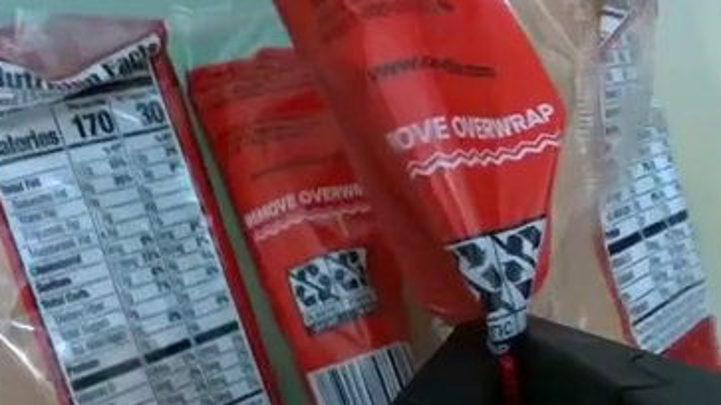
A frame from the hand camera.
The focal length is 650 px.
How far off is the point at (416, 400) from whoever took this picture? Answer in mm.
It's about 72 mm away.
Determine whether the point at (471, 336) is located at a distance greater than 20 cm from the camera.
nope
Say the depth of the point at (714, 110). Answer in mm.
238 mm or so.
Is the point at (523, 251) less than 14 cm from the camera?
yep
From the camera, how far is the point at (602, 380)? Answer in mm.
It's 65 mm away.
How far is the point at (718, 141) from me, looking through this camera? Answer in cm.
It's 23.6 cm away.
